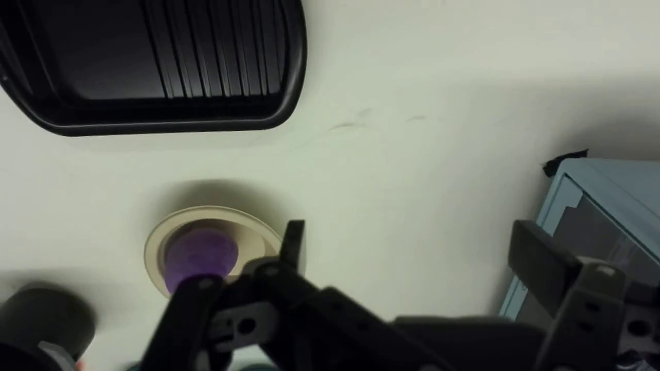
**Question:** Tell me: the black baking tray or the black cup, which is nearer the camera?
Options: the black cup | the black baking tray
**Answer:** the black baking tray

